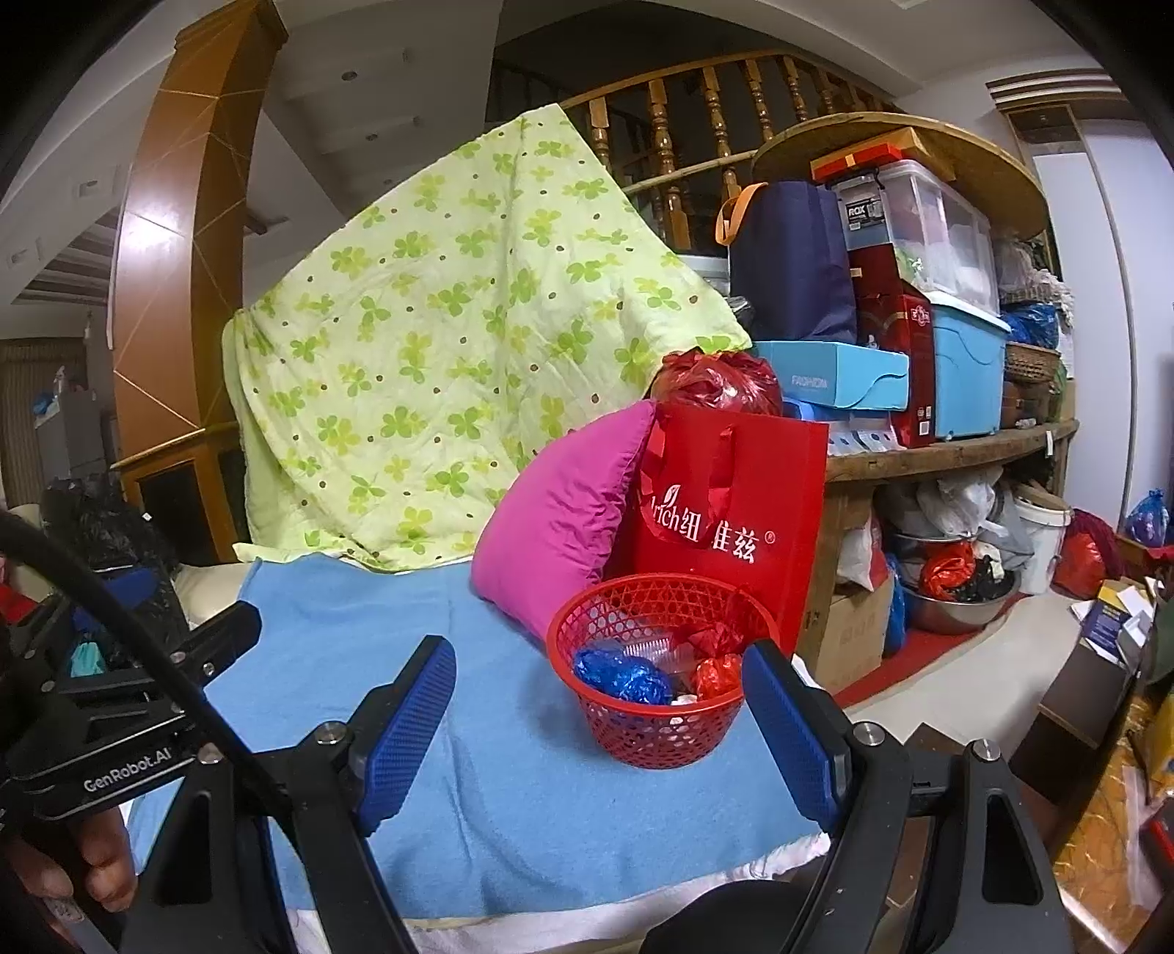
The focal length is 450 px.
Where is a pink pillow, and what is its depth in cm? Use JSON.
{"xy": [548, 538], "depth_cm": 63.9}
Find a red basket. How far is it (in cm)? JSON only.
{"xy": [637, 607], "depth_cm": 56.1}
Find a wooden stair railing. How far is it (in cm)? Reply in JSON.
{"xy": [654, 170], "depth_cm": 127.7}
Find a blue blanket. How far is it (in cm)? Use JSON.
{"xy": [519, 816], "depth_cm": 37.6}
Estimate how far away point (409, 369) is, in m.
1.159
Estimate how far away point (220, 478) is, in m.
0.951
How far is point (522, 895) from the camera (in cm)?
29.3
